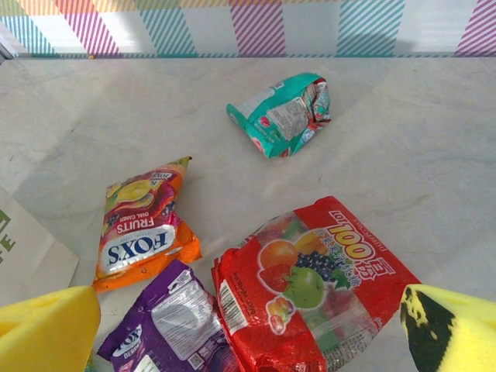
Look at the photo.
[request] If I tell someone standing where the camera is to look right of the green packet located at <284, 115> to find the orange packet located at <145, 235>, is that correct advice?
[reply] No.
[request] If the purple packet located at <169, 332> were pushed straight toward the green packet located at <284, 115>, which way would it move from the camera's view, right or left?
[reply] Right.
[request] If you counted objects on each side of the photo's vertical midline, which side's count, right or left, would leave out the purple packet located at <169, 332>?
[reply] Right.
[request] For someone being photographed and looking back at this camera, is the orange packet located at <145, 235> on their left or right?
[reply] Right.
